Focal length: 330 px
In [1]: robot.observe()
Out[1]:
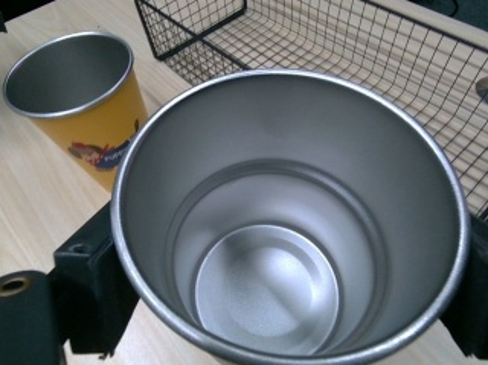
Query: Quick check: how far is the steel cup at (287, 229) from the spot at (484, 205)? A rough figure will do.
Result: 9 in.
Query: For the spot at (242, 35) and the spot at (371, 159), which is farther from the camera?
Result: The spot at (242, 35).
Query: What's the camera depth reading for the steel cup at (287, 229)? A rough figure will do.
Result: 5 in.
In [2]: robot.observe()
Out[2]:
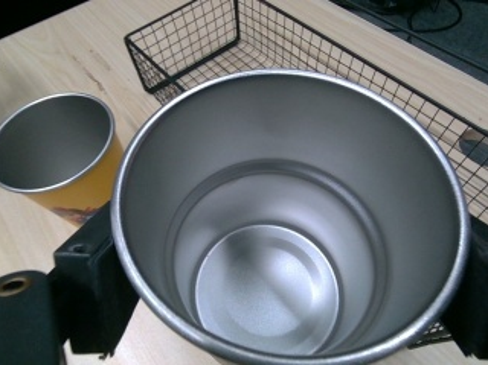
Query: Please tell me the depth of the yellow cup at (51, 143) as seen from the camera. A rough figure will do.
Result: 10 in.
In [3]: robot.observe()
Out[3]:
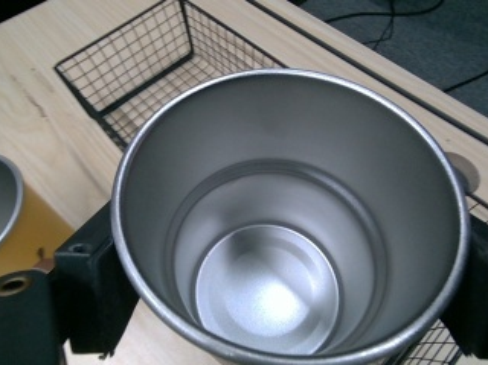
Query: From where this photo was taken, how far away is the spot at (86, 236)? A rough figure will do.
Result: 3 in.
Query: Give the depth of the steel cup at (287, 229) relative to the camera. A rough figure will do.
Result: 5 in.
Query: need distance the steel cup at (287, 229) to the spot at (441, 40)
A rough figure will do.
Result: 61 in.
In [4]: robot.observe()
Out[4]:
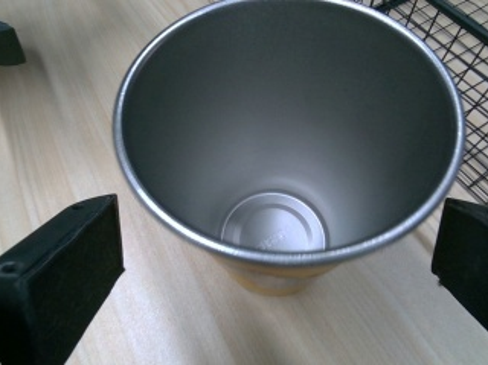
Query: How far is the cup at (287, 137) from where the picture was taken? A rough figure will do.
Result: 6 in.
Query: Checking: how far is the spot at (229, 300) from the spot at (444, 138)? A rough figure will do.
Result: 5 in.
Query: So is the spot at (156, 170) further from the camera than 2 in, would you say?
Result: Yes.
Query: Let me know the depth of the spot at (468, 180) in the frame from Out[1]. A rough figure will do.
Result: 11 in.
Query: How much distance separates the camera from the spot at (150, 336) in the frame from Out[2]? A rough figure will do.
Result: 10 in.
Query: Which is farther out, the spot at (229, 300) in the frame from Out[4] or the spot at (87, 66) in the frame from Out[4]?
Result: The spot at (87, 66) in the frame from Out[4].
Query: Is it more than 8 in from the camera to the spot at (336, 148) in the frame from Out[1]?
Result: No.
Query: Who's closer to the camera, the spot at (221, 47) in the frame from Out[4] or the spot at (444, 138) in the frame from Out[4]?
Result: The spot at (444, 138) in the frame from Out[4].
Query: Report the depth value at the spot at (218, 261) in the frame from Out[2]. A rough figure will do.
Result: 5 in.
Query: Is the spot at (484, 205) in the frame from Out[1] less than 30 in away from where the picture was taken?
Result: Yes.
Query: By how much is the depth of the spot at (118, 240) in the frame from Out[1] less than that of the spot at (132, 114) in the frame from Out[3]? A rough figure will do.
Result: 12 in.
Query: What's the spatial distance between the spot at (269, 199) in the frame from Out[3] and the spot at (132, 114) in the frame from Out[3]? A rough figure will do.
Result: 11 in.
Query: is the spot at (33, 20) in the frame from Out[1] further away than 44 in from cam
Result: No.
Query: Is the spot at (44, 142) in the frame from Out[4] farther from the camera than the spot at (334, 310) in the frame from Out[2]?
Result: Yes.
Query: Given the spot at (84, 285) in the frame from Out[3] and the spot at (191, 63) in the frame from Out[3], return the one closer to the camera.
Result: The spot at (84, 285) in the frame from Out[3].
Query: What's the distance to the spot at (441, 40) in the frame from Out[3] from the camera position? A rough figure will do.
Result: 52 in.
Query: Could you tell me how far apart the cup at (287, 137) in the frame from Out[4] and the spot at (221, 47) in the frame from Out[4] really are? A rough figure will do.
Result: 2 in.
